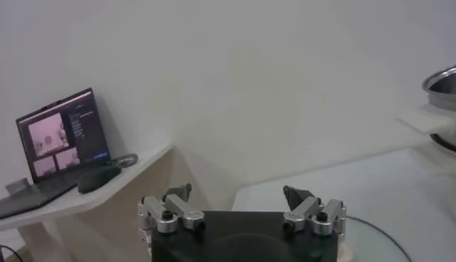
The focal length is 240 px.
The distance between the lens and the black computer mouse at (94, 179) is 516 mm.
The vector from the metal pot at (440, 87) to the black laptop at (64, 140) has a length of 994 mm.
